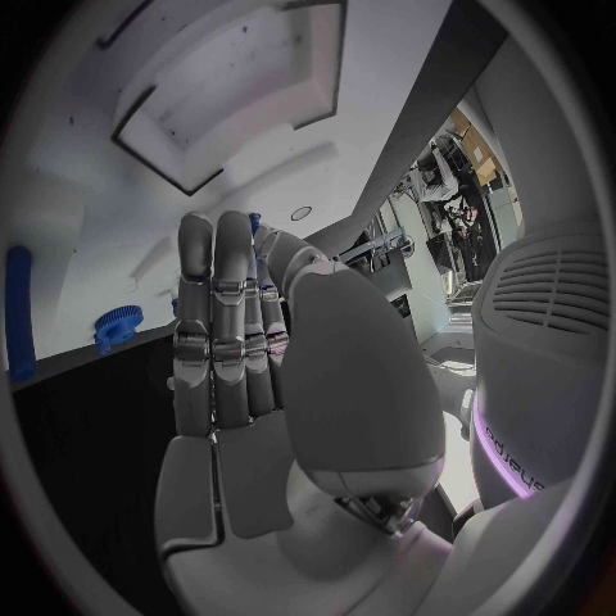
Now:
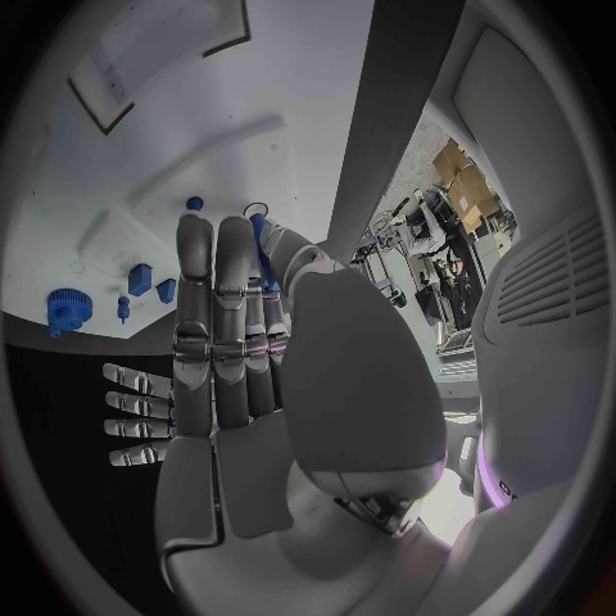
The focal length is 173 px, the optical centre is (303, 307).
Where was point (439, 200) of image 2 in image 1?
[452, 147]
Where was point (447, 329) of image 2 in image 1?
[457, 279]
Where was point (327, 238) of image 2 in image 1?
[352, 213]
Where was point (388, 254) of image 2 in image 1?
[399, 201]
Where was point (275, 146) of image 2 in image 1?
[325, 167]
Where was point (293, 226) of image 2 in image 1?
[326, 213]
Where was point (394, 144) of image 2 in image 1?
[420, 143]
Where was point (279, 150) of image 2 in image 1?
[328, 169]
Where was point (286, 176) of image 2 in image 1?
[330, 183]
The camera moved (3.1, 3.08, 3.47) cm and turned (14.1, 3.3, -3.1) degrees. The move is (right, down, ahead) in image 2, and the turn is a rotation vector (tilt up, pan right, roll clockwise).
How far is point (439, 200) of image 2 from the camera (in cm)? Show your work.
Same point in image 1: (452, 147)
Lens distortion: too large to triangulate
Depth by eye ≈ 193.8 cm
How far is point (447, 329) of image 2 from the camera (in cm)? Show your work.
Same point in image 1: (457, 279)
Lens distortion: too large to triangulate
Depth by eye ≈ 256.9 cm
